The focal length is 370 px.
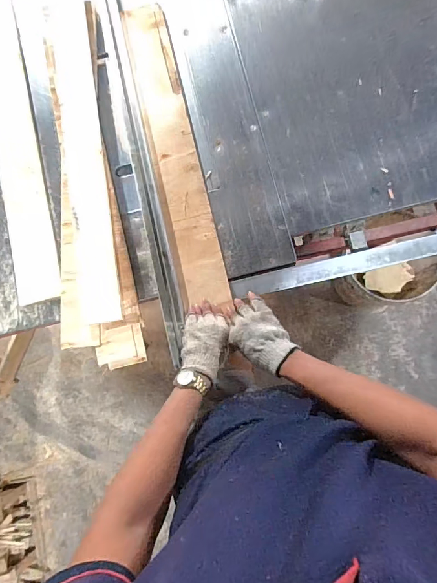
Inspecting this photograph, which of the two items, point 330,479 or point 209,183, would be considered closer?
point 330,479

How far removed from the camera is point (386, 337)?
4.308 ft

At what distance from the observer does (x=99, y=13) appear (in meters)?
0.790

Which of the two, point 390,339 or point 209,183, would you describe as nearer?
point 209,183

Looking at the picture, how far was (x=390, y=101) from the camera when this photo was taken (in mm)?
744

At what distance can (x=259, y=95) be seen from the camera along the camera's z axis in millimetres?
776

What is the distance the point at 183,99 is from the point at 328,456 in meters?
0.731

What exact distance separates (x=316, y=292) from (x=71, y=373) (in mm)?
976

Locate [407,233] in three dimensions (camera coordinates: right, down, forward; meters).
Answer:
(0.408, -0.126, 0.789)

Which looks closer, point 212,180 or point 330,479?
point 330,479

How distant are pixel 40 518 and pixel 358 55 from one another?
1.701m

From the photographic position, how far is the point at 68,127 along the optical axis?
755 mm

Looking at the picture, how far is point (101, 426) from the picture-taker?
1376mm

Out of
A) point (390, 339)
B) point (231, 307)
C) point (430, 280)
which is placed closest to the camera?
point (231, 307)

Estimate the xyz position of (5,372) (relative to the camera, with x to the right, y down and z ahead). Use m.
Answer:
(-0.785, 0.299, 1.349)

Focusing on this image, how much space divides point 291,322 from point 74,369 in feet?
2.763

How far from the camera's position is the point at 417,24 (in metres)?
0.762

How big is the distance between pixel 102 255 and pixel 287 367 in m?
0.407

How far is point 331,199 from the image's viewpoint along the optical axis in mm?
731

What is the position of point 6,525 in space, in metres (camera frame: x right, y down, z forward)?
(-0.663, 0.734, 1.146)

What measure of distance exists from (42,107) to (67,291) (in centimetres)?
42.2

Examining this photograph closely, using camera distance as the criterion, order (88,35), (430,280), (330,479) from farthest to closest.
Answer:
(430,280)
(88,35)
(330,479)

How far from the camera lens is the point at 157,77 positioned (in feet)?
2.569
